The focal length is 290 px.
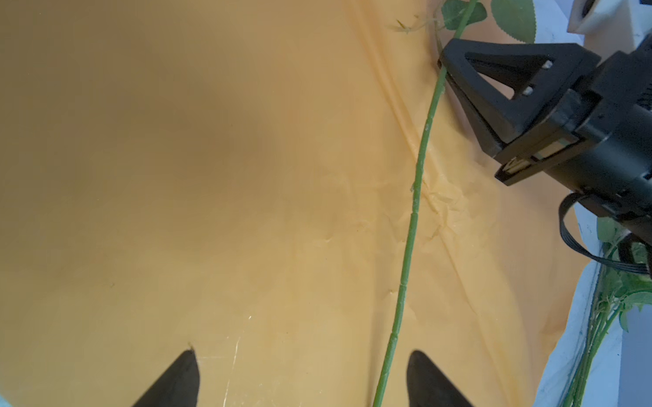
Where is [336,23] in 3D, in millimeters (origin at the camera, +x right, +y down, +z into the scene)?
(7, -125, 219)

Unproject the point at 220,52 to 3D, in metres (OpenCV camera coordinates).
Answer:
(-0.064, -0.085, 0.173)

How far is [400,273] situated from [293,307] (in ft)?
0.335

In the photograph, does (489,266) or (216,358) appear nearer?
(216,358)

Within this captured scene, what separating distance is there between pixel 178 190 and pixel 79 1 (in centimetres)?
9.7

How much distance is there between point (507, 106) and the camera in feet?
0.651

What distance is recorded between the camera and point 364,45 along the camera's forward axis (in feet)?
0.766

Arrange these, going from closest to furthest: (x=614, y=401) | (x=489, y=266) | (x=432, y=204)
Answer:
1. (x=432, y=204)
2. (x=489, y=266)
3. (x=614, y=401)

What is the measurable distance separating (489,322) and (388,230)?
0.574ft

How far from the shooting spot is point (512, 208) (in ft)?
1.180

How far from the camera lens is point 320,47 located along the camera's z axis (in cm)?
21.1

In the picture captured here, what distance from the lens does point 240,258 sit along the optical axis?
0.589 feet

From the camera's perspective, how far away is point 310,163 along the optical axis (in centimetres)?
20.7

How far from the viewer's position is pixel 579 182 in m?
0.202

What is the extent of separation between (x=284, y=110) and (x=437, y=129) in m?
0.154

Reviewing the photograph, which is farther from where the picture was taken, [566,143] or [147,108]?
[566,143]

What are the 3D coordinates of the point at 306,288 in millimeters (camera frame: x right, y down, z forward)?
(-15, 55, 205)

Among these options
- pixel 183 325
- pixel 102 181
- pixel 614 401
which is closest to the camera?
pixel 102 181

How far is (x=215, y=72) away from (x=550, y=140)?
0.203 metres

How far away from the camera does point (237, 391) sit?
17.8 centimetres

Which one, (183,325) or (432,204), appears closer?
(183,325)

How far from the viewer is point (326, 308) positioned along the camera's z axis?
0.214 m

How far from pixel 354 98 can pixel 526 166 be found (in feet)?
0.425
